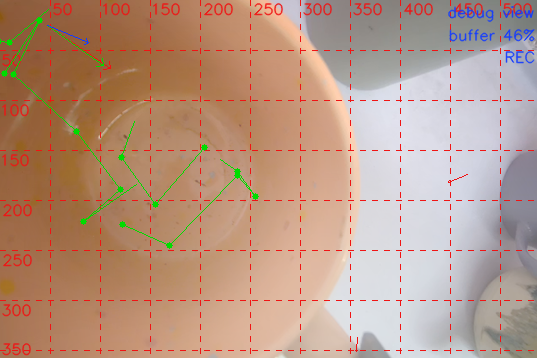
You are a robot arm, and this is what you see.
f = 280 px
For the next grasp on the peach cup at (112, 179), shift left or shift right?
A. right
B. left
B.
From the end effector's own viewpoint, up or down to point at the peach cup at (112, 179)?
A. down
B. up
B.
